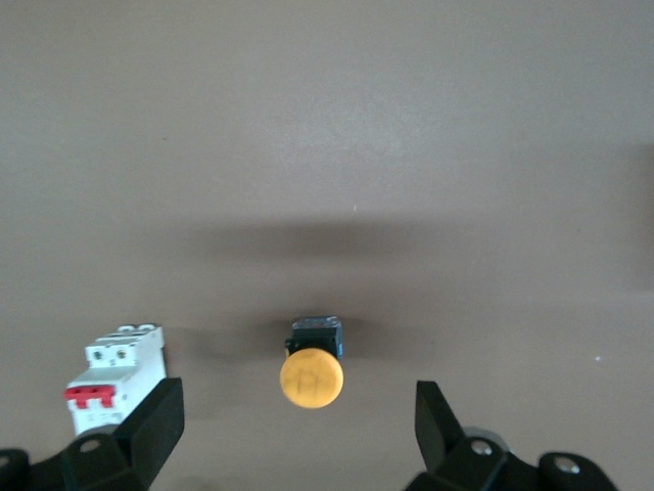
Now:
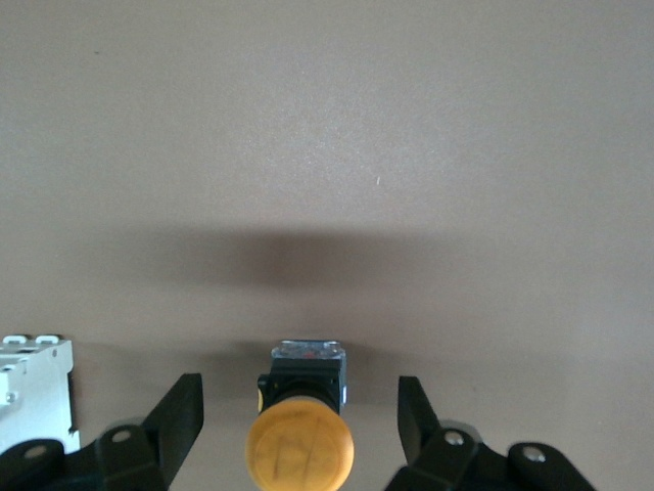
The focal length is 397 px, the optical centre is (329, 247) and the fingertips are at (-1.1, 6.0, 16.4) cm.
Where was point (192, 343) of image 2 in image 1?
[241, 323]
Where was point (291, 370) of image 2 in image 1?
[306, 335]
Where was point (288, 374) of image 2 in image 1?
[304, 338]
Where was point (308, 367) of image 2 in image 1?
[317, 333]
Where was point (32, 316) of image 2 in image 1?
[134, 310]
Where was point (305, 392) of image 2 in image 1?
[314, 346]
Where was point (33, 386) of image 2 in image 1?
[145, 356]
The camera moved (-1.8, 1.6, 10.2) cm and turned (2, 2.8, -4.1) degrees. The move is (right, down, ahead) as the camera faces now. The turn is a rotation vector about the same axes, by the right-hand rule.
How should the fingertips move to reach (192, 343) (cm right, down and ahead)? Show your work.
Match in image 1: (241, 323)
Lens distortion: small
With the camera's turn undone = (241, 323) rotated by (-2, -2.8, 4.1) degrees = (214, 331)
Disparity in x = 214 - 192 = 22 px
Pixels from centre = 214 - 329 = -115 px
Depth = (focal length · move right - pixels from centre · move ahead) / disparity = (397 · (-1.8) - (-115) · 10.2) / 22 = (-714.6 - (-1173)) / 22 = 458.4 / 22 = 20.8 cm
Right of the camera = (x - centre x) · depth / focal length = (192 - 329) · 20.8 / 397 = -7.2 cm
Down from the camera = (y - centre y) · depth / focal length = (343 - 247) · 20.8 / 397 = 5.0 cm
From the fingertips = (right, down, depth) - fingertips = (-7.2, 5.0, 20.8) - (-1.1, 6.0, 16.4) = (-6.1, -1.0, 4.4) cm
Is that point where the fingertips would close? no
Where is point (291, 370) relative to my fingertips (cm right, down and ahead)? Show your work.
Match in image 1: (306, 335)
Lens distortion: small
With the camera's turn undone = (306, 335) rotated by (-2, -2.8, 4.1) degrees = (279, 347)
Disparity in y = 347 - 370 = -23 px
Pixels from centre = 347 - 247 = 100 px
Depth = (focal length · move down - pixels from centre · move ahead) / disparity = (397 · 1.6 - 100 · 10.2) / (-23) = (635.2 - 1020) / (-23) = -384.8 / (-23) = 16.7 cm
Right of the camera = (x - centre x) · depth / focal length = (291 - 329) · 16.7 / 397 = -1.6 cm
Down from the camera = (y - centre y) · depth / focal length = (370 - 247) · 16.7 / 397 = 5.2 cm
From the fingertips = (right, down, depth) - fingertips = (-1.6, 5.2, 16.7) - (-1.1, 6.0, 16.4) = (-0.5, -0.8, 0.3) cm
Is that point where the fingertips would close? yes
